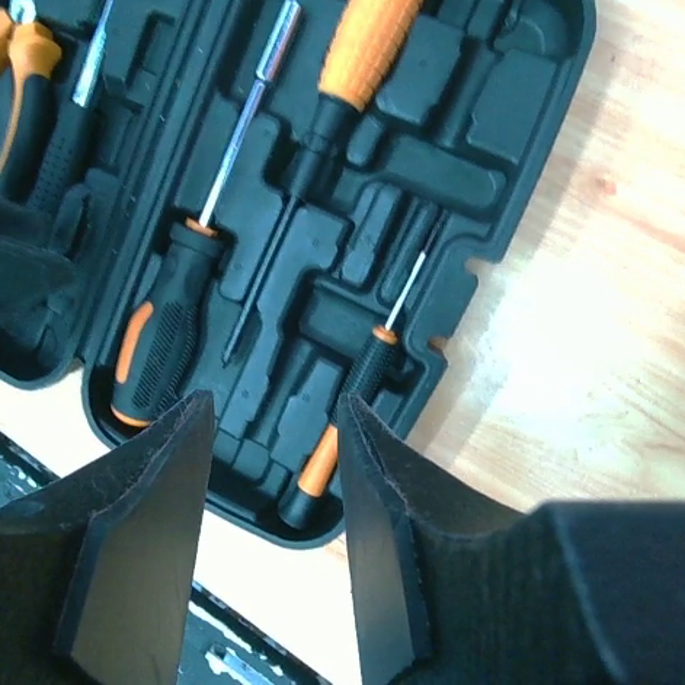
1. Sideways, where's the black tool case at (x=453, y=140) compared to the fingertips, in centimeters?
Right: 6.8 cm.
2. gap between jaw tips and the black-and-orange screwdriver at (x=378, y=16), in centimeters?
16.1 cm.
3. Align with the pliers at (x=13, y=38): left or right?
Left.
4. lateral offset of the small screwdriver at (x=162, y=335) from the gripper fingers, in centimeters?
Left: 5.4 cm.
